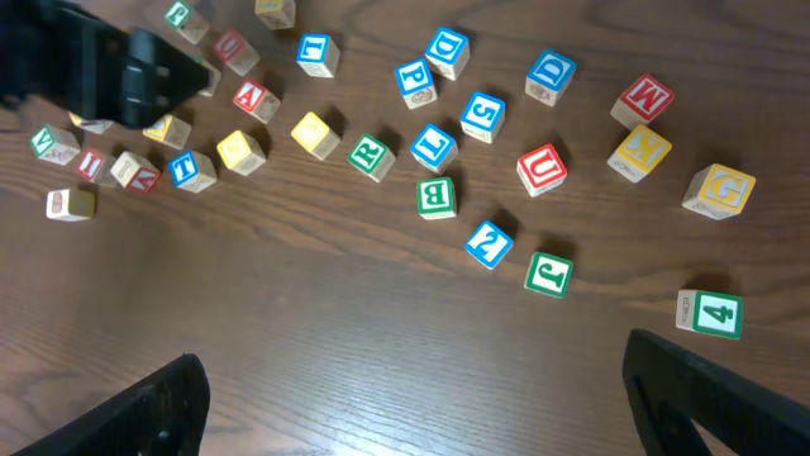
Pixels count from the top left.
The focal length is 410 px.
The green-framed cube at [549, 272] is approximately 3.2cm in width.
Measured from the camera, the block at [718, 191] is 30.2cm away.
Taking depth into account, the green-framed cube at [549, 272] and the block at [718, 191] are 13.6cm apart.
